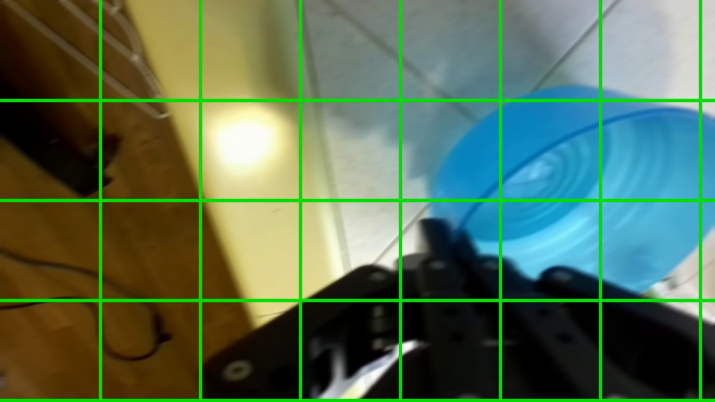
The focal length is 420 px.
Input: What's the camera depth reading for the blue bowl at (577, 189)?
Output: 20.6 cm
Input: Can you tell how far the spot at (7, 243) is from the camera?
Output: 113.0 cm
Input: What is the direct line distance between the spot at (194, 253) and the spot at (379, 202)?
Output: 121.4 cm
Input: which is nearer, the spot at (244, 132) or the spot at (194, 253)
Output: the spot at (244, 132)
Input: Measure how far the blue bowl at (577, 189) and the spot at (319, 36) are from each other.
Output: 14.4 cm
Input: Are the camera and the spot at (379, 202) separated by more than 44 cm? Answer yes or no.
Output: no
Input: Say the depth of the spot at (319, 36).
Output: 15.0 cm
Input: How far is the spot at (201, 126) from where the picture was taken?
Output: 15.8 cm
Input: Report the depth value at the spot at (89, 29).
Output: 91.3 cm
